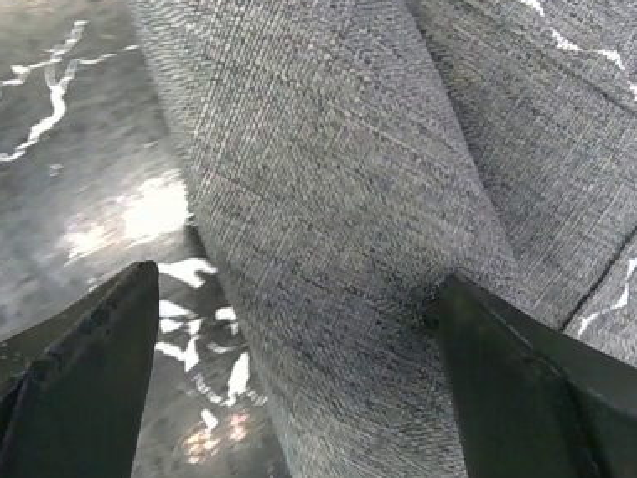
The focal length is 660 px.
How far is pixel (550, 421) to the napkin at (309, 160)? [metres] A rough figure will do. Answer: 0.07 m
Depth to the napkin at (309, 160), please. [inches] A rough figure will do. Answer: 5 in
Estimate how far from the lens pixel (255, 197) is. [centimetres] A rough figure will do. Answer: 14 cm
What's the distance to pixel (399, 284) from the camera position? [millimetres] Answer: 145 mm
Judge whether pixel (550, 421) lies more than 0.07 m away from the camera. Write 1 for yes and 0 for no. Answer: 1
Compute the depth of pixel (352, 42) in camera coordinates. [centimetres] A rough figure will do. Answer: 13 cm
